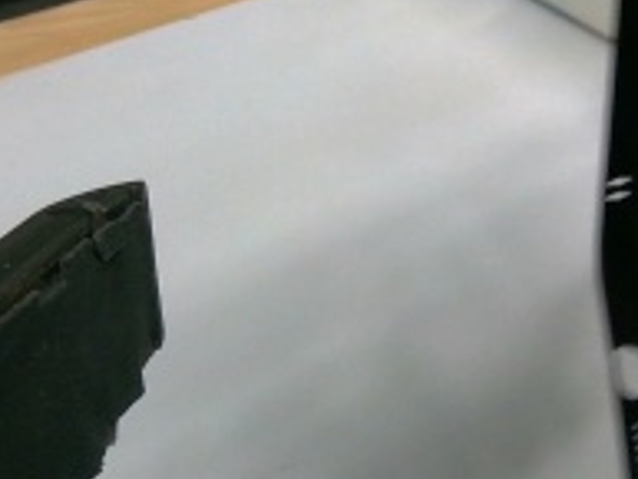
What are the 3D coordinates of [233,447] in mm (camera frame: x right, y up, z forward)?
(-25, -63, 229)

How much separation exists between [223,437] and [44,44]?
0.304 m

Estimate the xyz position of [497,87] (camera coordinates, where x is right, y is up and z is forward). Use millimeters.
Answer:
(90, 77, 350)

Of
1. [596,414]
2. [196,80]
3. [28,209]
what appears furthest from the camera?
[196,80]

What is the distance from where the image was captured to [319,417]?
23.3cm

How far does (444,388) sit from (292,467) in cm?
5.4

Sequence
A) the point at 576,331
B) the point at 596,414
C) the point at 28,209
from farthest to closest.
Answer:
the point at 28,209 > the point at 576,331 > the point at 596,414

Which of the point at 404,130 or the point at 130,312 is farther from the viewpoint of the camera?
the point at 404,130

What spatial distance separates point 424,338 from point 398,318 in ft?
0.041

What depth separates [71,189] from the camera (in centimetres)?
31.9

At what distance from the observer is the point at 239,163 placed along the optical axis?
0.322 metres

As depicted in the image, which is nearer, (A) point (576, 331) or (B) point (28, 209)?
(A) point (576, 331)

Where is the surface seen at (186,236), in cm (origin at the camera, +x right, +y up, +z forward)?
(-5.1, 0.2, 29.3)

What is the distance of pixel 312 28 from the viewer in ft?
1.314

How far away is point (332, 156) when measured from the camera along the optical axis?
0.322 m

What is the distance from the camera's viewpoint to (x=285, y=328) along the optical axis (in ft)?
0.849

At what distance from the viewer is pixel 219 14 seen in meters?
0.415

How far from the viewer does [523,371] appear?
23.7cm

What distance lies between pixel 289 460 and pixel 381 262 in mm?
84

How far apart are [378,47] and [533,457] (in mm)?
240

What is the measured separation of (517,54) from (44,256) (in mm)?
339

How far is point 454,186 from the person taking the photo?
30.3cm

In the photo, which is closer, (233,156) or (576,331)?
(576,331)
